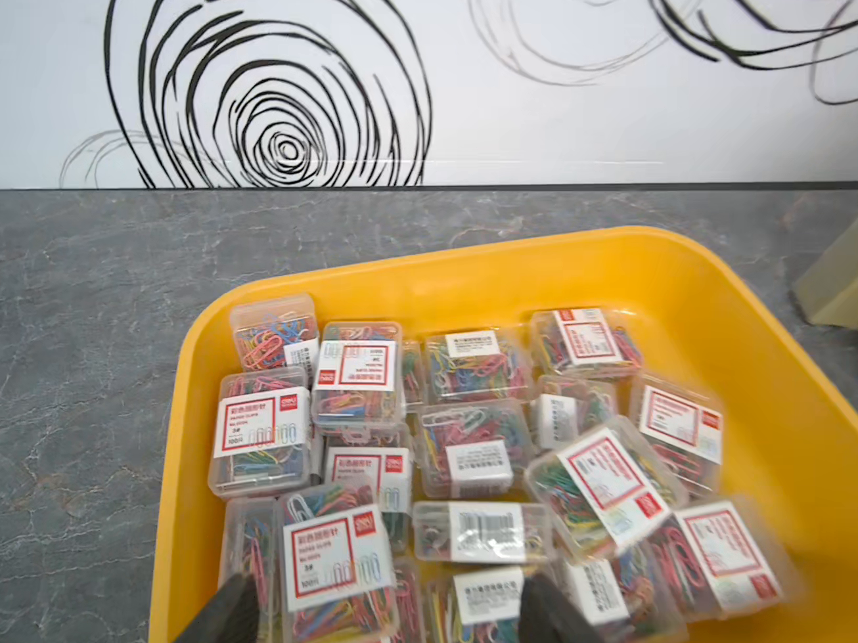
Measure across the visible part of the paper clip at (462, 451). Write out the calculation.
Actual size ≈ 6.8 cm
Edge pixels: (420, 455), (533, 445)
Size in the image = √((533 − 420)² + (455 − 445)²) = 113 px
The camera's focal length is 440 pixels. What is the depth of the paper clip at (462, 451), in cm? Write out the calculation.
Distance from the camera = focal length × actual size ÷ size in the image = 440 × 6.8 ÷ 113 = 26.5 cm
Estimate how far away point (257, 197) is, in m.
0.45
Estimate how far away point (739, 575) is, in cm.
22.7
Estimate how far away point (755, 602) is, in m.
0.22
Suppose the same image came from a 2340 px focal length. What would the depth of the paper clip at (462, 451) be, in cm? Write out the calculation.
Distance from the camera = focal length × actual size ÷ size in the image = 2340 × 6.8 ÷ 113 = 140.8 cm
